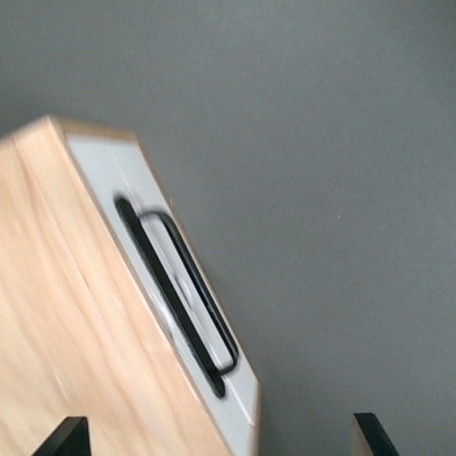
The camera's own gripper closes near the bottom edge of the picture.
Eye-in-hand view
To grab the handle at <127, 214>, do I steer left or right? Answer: Left.
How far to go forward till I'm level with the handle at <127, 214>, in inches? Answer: About 9 inches.
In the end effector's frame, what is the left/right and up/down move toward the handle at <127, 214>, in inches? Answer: 4 inches left and 4 inches up.
